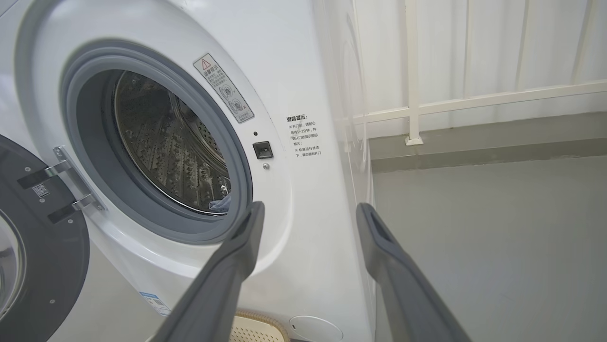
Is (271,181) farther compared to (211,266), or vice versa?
(271,181)

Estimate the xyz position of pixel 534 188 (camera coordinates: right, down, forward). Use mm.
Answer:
(755, 48, 727)

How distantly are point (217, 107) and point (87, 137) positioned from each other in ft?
0.888

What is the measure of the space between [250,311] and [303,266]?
0.209 metres

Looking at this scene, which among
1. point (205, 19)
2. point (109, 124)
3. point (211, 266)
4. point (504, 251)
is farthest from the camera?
point (504, 251)

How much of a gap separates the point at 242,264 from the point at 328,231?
0.229 meters

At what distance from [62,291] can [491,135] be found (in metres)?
1.334

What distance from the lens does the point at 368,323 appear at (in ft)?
1.248

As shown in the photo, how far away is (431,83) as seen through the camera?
87.8 cm

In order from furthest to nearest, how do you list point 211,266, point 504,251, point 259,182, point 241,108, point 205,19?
point 504,251, point 259,182, point 241,108, point 205,19, point 211,266

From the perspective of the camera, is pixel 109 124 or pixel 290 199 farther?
pixel 109 124

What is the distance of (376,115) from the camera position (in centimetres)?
95.0

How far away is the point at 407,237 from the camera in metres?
0.689

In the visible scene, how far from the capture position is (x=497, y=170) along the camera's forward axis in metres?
0.836

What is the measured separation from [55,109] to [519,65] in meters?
1.216

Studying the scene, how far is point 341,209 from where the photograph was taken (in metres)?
0.273

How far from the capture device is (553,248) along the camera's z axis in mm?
536

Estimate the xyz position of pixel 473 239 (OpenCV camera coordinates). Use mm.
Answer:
(466, 180, 622)

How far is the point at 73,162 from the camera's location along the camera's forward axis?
392mm

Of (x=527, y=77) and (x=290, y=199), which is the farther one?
(x=527, y=77)

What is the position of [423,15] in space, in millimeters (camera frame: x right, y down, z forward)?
(418, -541, 776)

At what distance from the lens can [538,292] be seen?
0.462m

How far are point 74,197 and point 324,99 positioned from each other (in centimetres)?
48.0
